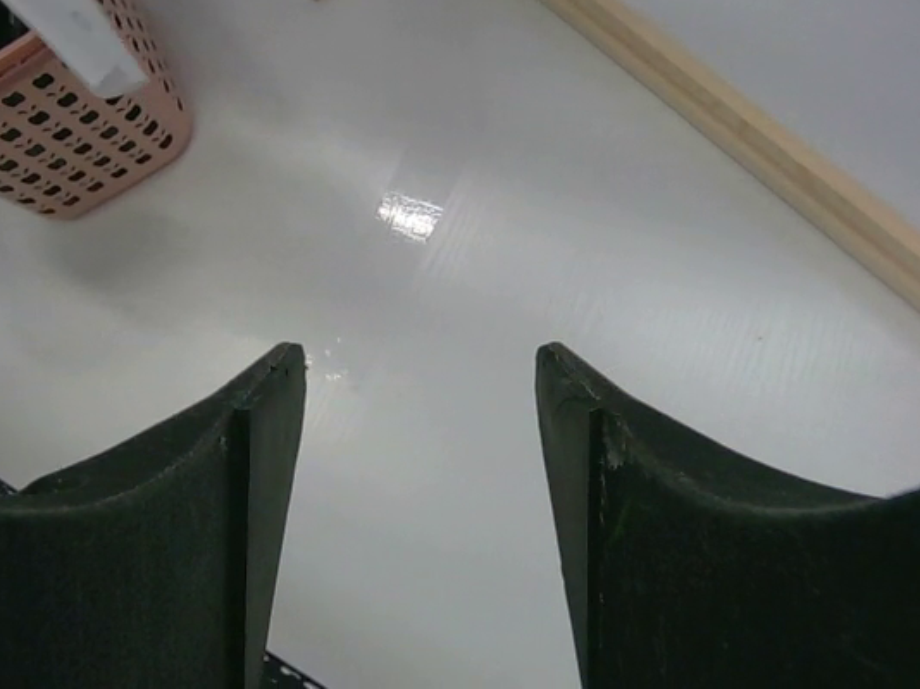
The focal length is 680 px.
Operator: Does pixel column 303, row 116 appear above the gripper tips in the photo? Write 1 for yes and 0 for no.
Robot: 1
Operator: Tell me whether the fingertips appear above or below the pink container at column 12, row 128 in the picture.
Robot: below
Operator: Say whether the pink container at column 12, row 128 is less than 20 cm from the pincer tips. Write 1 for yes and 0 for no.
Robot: 0
